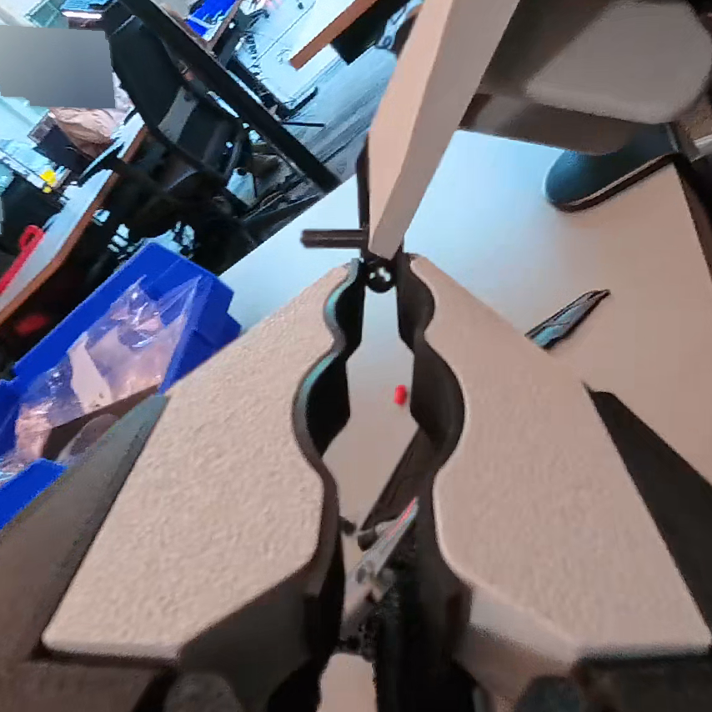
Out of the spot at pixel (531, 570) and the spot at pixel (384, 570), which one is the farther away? The spot at pixel (384, 570)
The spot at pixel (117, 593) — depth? 7.0 cm
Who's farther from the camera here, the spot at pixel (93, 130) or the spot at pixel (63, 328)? The spot at pixel (93, 130)
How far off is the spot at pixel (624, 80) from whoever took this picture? 13.0 cm
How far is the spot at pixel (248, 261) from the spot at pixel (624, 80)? 57.4 cm
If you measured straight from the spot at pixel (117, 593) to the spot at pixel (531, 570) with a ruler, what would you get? 4.3 cm
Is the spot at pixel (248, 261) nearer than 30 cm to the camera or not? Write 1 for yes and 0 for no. 0
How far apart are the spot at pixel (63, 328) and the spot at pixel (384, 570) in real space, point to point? 50.1 cm
